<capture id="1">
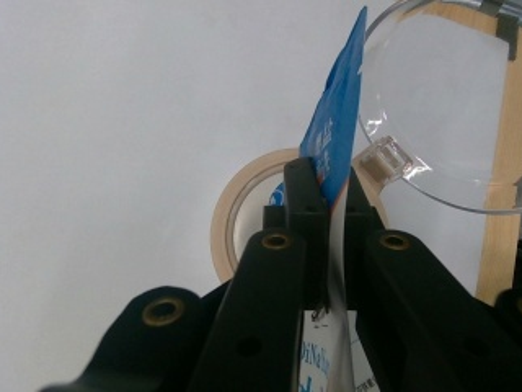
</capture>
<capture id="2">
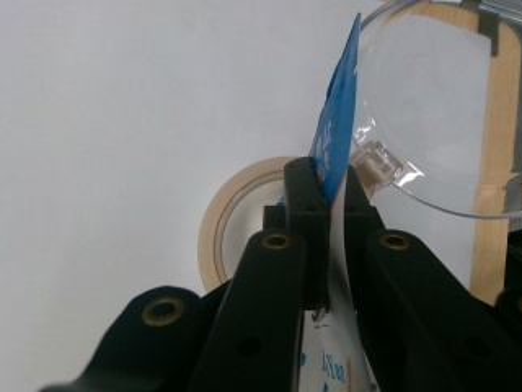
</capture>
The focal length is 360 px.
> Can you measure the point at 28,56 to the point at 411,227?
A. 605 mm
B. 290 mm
B
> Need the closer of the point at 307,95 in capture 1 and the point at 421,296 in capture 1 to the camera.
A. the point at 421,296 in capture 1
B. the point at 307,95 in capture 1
A
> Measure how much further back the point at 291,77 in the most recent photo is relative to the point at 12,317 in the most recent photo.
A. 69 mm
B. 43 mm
B
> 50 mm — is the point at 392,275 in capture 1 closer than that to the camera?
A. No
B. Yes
A
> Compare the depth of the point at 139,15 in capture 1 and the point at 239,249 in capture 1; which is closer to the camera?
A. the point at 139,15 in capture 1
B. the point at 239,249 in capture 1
B
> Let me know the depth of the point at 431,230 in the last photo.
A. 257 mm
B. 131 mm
A
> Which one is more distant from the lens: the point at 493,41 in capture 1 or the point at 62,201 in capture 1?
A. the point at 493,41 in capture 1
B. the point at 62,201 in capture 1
A
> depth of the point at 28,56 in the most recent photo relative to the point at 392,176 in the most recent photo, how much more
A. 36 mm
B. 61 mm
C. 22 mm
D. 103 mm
D
